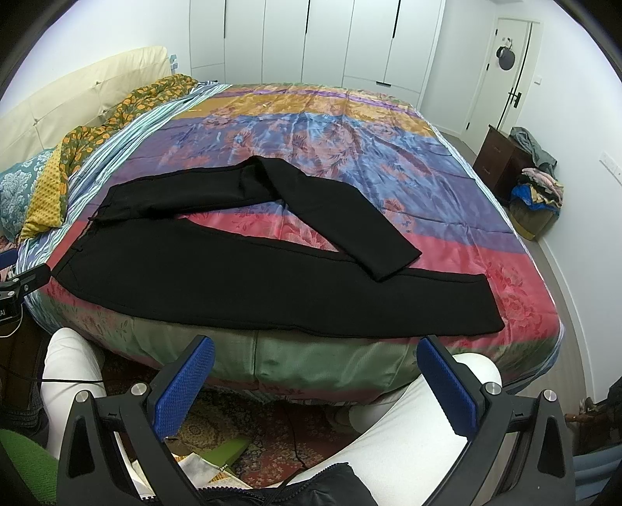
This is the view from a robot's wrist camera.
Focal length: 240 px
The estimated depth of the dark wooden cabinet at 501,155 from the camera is 47 in.
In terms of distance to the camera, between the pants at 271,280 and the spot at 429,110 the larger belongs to the spot at 429,110.
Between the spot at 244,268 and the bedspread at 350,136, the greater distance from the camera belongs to the bedspread at 350,136.
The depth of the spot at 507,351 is 11 in.
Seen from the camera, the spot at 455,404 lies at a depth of 3 in.
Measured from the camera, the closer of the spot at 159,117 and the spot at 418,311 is the spot at 418,311.
